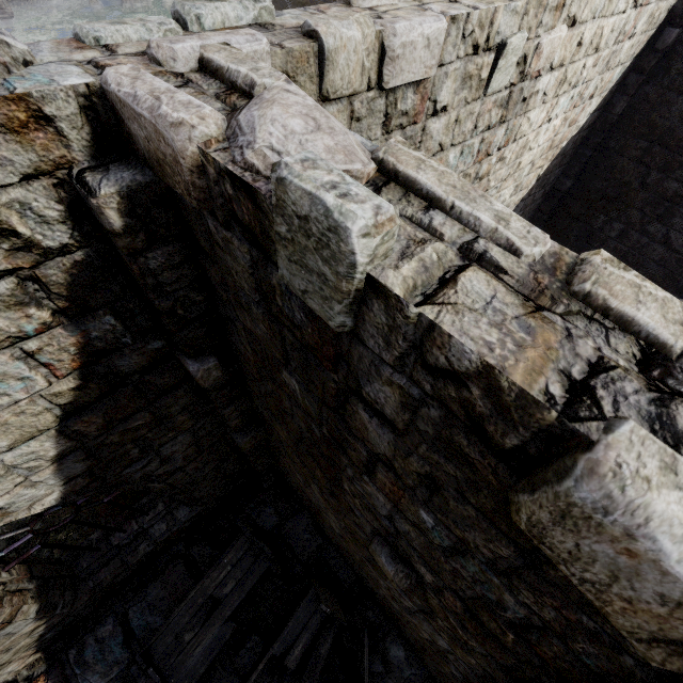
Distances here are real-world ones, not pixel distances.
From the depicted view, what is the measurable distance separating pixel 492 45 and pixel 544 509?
4171 millimetres

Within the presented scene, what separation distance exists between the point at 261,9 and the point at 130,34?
89 centimetres

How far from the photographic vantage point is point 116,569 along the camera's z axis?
205 inches

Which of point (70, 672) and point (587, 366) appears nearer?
point (587, 366)

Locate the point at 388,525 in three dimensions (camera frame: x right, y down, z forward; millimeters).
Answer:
(340, 1319, 2447)

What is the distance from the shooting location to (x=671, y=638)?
72 cm

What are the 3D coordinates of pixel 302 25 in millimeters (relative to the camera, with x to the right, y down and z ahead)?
(-248, -2012, 2172)

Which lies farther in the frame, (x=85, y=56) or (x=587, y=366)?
(x=85, y=56)

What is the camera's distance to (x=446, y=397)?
105 centimetres

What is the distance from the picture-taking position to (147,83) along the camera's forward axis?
4.71 feet

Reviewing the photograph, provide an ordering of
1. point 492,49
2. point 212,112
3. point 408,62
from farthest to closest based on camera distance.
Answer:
point 492,49 > point 408,62 > point 212,112

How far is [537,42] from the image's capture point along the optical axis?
374cm

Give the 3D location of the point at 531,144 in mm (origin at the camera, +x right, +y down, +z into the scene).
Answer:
(3107, -3212, 5570)

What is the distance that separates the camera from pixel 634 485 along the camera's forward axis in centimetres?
66

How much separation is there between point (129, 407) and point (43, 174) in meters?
1.97

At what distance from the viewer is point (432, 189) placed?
1212 mm

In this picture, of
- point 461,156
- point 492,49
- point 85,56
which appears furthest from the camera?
point 461,156

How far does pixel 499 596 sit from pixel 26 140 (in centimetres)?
304

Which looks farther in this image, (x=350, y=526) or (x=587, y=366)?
(x=350, y=526)

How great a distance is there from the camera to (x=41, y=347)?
2123 millimetres

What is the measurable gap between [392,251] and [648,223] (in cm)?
1022

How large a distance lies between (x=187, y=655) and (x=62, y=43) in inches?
288

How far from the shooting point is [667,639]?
0.73m
